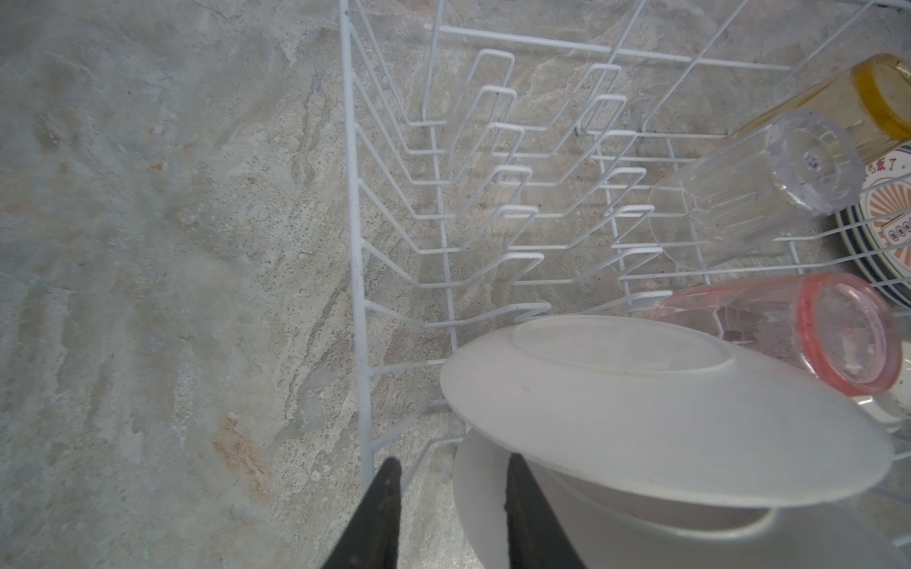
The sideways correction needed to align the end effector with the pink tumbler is 202 millimeters to the right.
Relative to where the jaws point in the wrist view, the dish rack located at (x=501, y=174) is 48 millimeters up.
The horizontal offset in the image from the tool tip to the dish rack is 51 millimeters to the right.
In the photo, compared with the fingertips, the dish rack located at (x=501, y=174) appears higher.
